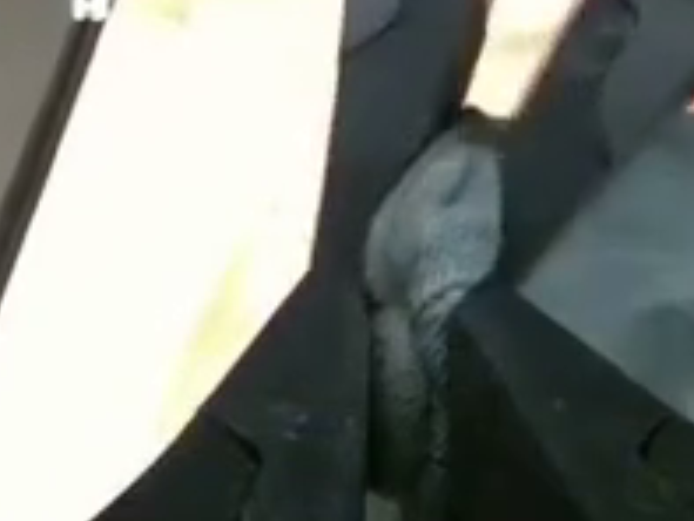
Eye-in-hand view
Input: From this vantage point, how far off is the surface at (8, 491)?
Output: 21.5in
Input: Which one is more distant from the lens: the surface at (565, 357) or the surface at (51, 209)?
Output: The surface at (51, 209)
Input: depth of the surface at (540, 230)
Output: 4.8in
